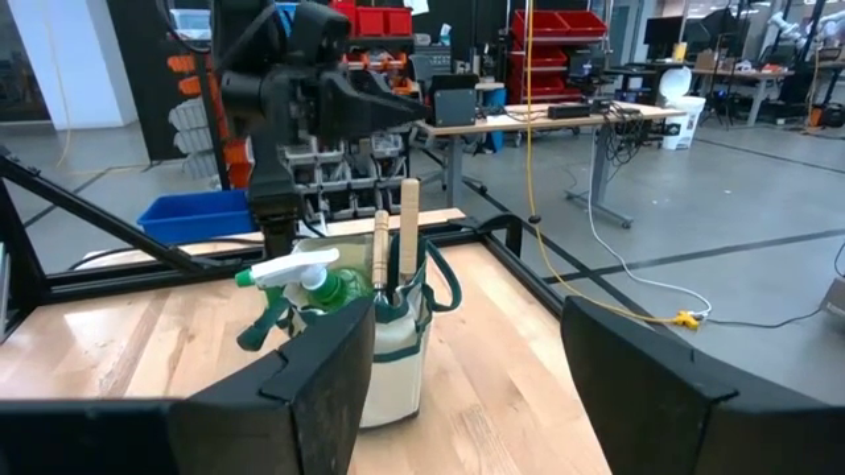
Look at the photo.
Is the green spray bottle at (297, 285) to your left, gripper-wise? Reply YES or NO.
YES.
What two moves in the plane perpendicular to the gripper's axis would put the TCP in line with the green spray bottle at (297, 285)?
13.4 cm to the left / 13.2 cm down.
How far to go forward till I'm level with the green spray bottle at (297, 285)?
27.7 cm.
